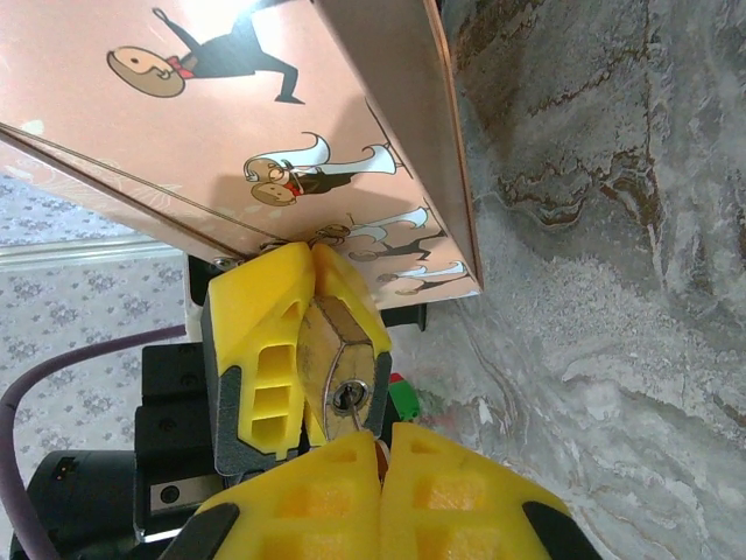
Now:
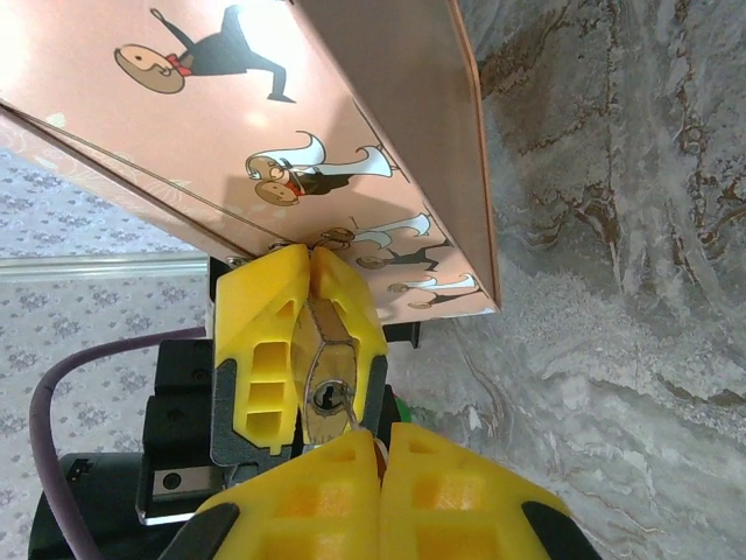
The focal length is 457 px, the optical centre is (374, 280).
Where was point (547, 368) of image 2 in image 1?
[567, 368]
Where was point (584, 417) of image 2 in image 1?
[614, 431]
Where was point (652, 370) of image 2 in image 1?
[705, 389]
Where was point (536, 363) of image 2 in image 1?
[554, 361]
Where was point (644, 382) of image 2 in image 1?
[693, 401]
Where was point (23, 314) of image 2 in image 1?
[19, 304]
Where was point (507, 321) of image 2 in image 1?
[519, 310]
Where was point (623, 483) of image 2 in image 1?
[664, 515]
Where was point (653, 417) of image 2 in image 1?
[706, 446]
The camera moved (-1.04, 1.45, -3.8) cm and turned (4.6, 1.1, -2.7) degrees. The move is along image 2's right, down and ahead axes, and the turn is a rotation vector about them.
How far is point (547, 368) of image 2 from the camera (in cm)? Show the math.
Same point in image 1: (567, 368)
Lens distortion: small
Corrected for the turn = (567, 368) rotated by (-4.6, -1.1, 2.7) degrees = (555, 415)
Disparity in y = 415 - 368 = 47 px
Pixels from centre = 415 - 280 = 135 px
Depth = (focal length * move down - pixels from centre * move ahead) / disparity = (457 * 1.45 - 135 * (-3.8)) / 47 = (662.65 - (-513)) / 47 = 1175.65 / 47 = 25.0 cm
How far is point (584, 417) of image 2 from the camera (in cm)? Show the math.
Same point in image 1: (614, 431)
Lens distortion: small
Corrected for the turn = (614, 431) rotated by (-4.6, -1.1, 2.7) degrees = (602, 482)
Disparity in y = 482 - 417 = 65 px
Pixels from centre = 482 - 280 = 202 px
Depth = (focal length * move down - pixels from centre * move ahead) / disparity = (457 * 1.45 - 202 * (-3.8)) / 65 = (662.65 - (-767.6)) / 65 = 1430.25 / 65 = 22.0 cm
